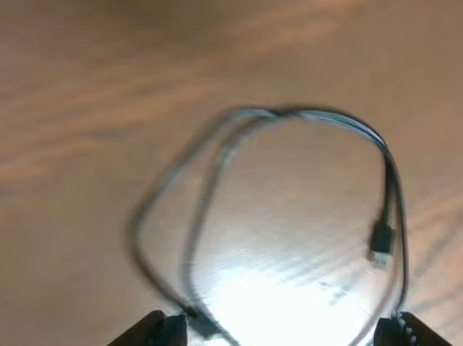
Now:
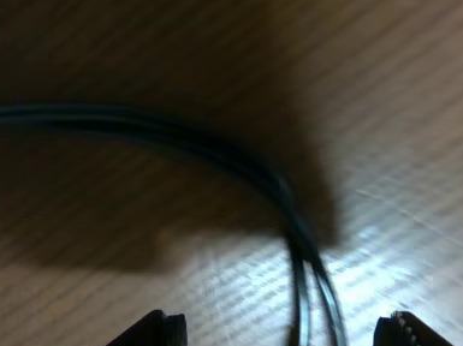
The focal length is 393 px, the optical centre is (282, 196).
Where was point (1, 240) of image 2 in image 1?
[286, 158]
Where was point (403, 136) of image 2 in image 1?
[423, 136]
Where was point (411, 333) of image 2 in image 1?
on the gripper
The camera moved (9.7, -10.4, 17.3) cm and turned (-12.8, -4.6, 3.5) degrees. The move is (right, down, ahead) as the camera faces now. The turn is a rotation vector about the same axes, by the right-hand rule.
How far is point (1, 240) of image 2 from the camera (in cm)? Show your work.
Match in image 1: (286, 158)
Lens distortion: small
With the camera's turn undone = (286, 158) rotated by (12.8, 4.6, -3.5) degrees = (313, 64)
Parallax in x = 313 - 1 = 312 px
Pixels from centre = 313 - 282 = 31 px
Depth = (focal length * move right - pixels from centre * move ahead) / parallax = (393 * 9.7 - 31 * 17.3) / 312 = (3812.1 - 536.3) / 312 = 3275.8 / 312 = 10.5 cm
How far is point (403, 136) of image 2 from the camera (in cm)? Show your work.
Match in image 1: (423, 136)
Lens distortion: small
With the camera's turn undone = (423, 136) rotated by (12.8, 4.6, -3.5) degrees = (463, 27)
Parallax in y = 27 - 136 = -109 px
Pixels from centre = 27 - 196 = -169 px
Depth = (focal length * move down - pixels from centre * move ahead) / parallax = (393 * (-10.4) - (-169) * 17.3) / (-109) = (-4087.2 - (-2923.7)) / (-109) = -1163.5 / (-109) = 10.7 cm
